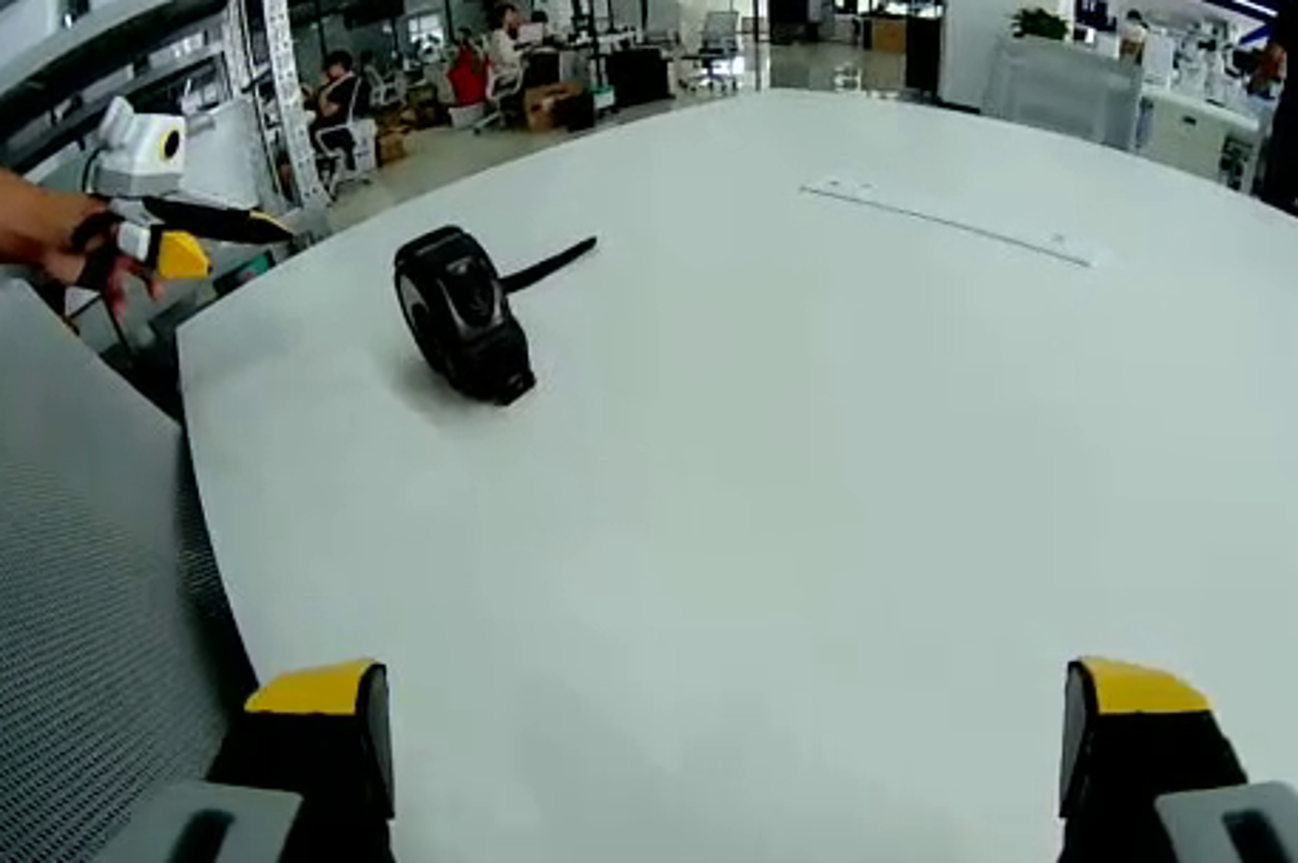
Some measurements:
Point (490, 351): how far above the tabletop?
29 mm.
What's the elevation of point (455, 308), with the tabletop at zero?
56 mm.
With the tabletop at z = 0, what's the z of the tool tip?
62 mm.
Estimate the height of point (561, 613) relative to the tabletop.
0 mm.
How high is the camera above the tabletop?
187 mm.
